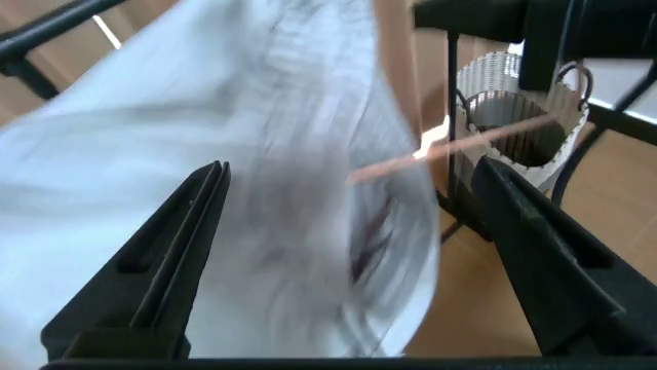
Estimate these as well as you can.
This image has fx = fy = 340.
Estimate the distance between the camera and the point at (470, 316).
Options: 109 cm | 76 cm
Answer: 109 cm
Need the closer of the point at (414, 71) and the point at (58, 62) to the camera.
Options: the point at (414, 71) | the point at (58, 62)
Answer: the point at (58, 62)
What is the distance between the camera and the point at (479, 266)?
Options: 31 cm | 118 cm | 75 cm | 48 cm
Answer: 118 cm
The point at (460, 347) — depth?
Options: 188 cm | 104 cm
Answer: 104 cm
How far into the scene is the point at (458, 212), counting from the camera?
Options: 122 cm | 69 cm
Answer: 122 cm
How far is the point at (479, 266) to the point at (58, 62)?
Options: 583 cm | 127 cm | 272 cm
Answer: 127 cm
What's the depth to the point at (621, 184)?
Options: 171 cm | 122 cm | 241 cm | 87 cm
Answer: 122 cm
Taking depth into account, what's the distance between the point at (460, 347) and the point at (470, 316)?
Options: 44 cm | 17 cm | 28 cm | 11 cm
Answer: 11 cm
